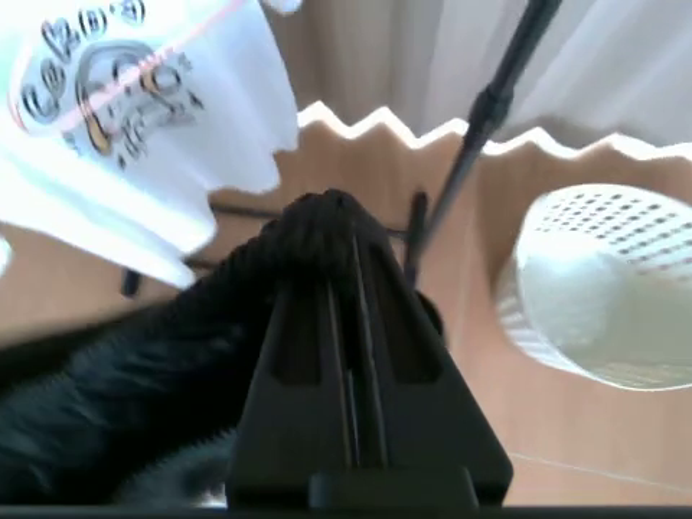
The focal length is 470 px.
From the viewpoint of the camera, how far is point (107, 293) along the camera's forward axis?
4.073 feet

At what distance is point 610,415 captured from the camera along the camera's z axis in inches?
46.27

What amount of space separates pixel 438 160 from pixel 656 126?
491mm

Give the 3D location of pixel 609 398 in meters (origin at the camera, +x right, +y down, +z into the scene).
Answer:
(0.631, 0.336, 1.184)

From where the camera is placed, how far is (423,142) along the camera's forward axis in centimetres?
131.8

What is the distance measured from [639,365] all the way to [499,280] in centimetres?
33.9

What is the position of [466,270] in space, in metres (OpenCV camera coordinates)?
(0.308, 0.029, 1.246)

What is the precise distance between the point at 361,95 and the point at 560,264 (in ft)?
2.151

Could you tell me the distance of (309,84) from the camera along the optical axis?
1.148 metres

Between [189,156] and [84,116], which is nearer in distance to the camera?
[84,116]

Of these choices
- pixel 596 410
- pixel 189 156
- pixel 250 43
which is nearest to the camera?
pixel 250 43

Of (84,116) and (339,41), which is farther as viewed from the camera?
(339,41)

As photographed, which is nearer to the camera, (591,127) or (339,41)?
(339,41)

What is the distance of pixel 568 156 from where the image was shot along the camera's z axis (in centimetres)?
131.0

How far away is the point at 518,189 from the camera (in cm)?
129.1

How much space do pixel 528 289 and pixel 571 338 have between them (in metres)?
0.150

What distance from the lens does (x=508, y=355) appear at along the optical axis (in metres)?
1.203

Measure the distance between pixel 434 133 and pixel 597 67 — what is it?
17.17 inches

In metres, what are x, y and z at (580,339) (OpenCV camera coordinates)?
(0.559, 0.193, 1.176)

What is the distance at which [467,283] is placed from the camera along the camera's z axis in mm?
1239

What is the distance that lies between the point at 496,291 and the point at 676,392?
48.0 cm

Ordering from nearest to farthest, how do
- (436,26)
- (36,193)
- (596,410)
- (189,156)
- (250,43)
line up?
(36,193), (250,43), (189,156), (436,26), (596,410)

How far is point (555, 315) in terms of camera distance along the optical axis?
1.201 metres
